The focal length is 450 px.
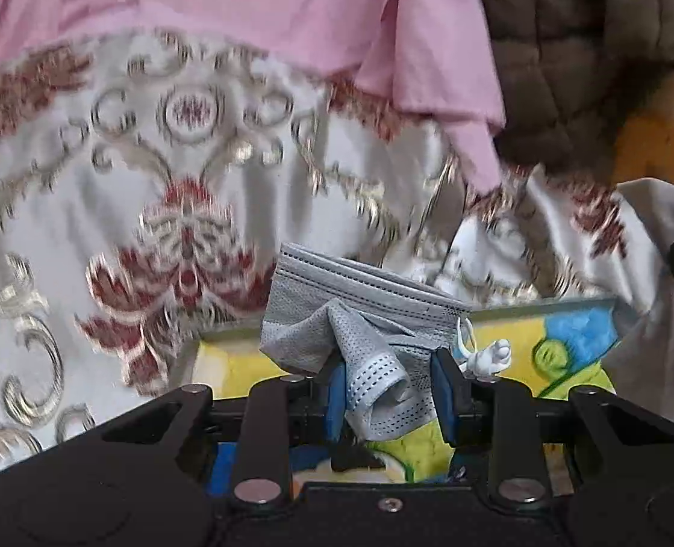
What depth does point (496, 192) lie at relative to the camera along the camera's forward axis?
485 millimetres

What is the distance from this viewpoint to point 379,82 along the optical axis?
574 millimetres

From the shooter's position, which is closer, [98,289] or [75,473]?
[75,473]

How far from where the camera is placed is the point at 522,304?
0.34m

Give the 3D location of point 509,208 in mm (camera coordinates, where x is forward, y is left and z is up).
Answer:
(460, -186, 70)

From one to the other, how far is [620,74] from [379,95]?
1.034 feet

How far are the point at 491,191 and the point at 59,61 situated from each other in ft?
1.69

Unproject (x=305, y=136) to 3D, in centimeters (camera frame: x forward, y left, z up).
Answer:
(38.5, 2.9, 12.0)

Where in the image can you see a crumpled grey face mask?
(338,314)

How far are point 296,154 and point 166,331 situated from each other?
18.0cm

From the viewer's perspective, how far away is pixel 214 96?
397 millimetres

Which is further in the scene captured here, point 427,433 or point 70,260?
point 70,260

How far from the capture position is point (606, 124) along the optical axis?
19.14 inches

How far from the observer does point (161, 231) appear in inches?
13.11

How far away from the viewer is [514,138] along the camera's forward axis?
53.8 centimetres

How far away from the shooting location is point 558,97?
486 mm

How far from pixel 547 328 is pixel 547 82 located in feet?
1.10

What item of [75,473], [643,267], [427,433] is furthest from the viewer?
[643,267]
